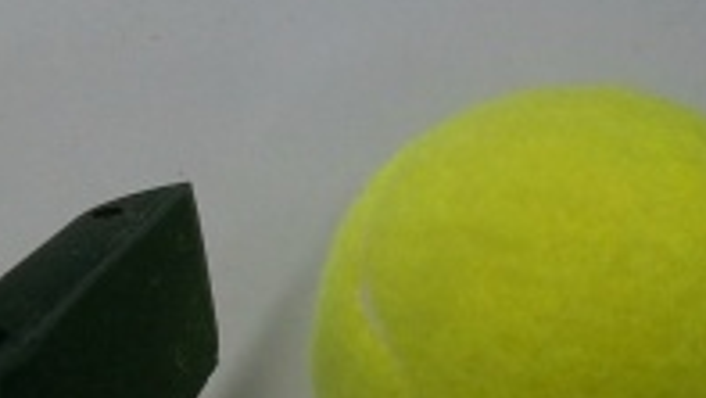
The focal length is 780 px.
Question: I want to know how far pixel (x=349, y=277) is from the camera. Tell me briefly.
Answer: Maybe 8.7 cm.

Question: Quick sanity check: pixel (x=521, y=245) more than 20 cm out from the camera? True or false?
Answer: False.

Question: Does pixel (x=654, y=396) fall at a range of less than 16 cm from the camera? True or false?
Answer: True.

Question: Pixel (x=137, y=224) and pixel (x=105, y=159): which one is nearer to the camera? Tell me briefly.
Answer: Should be pixel (x=137, y=224).

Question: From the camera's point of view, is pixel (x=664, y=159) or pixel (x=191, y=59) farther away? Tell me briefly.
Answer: I think pixel (x=191, y=59).

